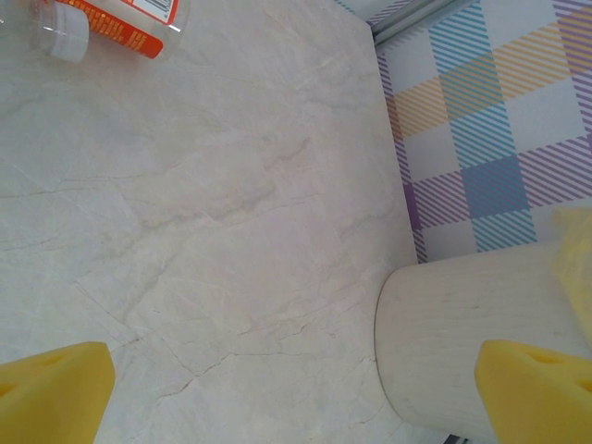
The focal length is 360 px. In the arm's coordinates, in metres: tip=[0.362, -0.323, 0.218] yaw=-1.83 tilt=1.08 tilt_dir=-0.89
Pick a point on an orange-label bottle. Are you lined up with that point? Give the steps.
Orange-label bottle: pixel (121, 22)
Where the gripper would land if lowered vertically: (52, 355)
Offset right in the picture ≈ -0.013 m, ignoring height (the point only appears right of the landing spot because of the viewpoint)
Offset up in the picture ≈ 0.212 m
Picture right, in the arm's axes = (cos(yaw), sin(yaw)) = (cos(-1.83), sin(-1.83)) = (-0.256, -0.967)
Picture up, in the arm's axes = (-sin(yaw), cos(yaw)) = (0.967, -0.256)
Move = offset right × picture right + offset up × picture up = -0.013 × (-0.256, -0.967) + 0.212 × (0.967, -0.256) = (0.208, -0.042) m
Target = tip + move = (0.362, -0.323) + (0.208, -0.042) = (0.570, -0.365) m
Length of the move = √(0.208² + (-0.042)²) = 0.212 m
Lined up (within 0.02 m)? 0.212 ≥ 0.02, so no
